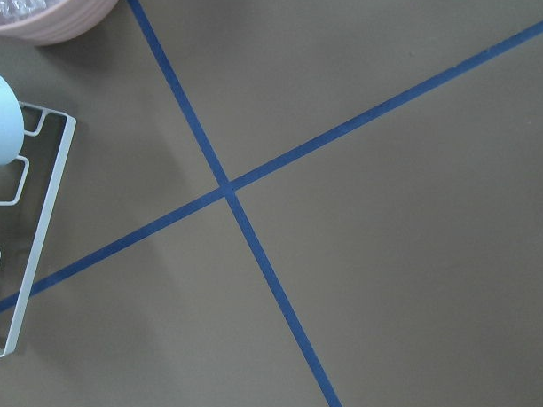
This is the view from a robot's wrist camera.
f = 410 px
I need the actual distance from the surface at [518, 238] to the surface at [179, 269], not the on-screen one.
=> 11.9 inches
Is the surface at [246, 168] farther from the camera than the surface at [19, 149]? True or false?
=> True
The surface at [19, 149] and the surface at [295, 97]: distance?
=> 9.1 inches
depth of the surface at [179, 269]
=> 14.9 inches
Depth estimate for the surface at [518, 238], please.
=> 14.4 inches
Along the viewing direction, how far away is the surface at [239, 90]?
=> 15.1 inches
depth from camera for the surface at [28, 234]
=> 15.1 inches
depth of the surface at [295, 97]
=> 15.0 inches
